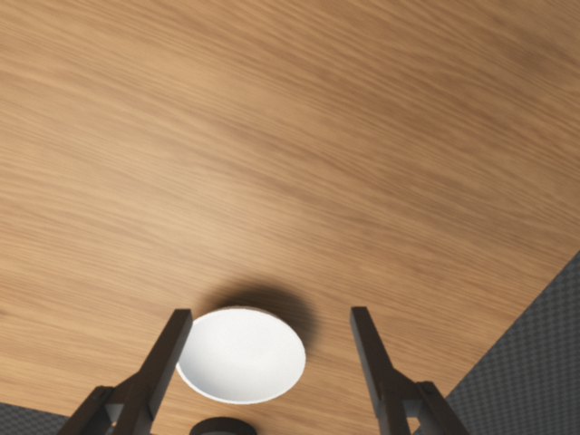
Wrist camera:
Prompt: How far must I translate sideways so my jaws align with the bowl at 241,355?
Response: 4.1 cm left

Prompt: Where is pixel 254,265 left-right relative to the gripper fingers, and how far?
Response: 2.2 cm left

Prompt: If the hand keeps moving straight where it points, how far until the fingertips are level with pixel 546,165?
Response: 10.5 cm

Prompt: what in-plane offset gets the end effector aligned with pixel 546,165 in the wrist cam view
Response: 22.4 cm right and 5.9 cm up

